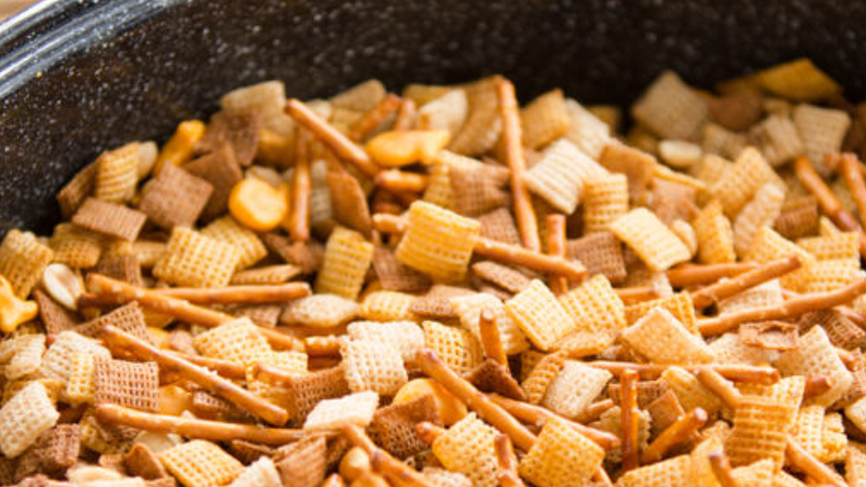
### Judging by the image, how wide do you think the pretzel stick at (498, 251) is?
Just about 0.5 cm.

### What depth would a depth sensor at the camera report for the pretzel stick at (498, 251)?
Estimated at 68.9 cm.

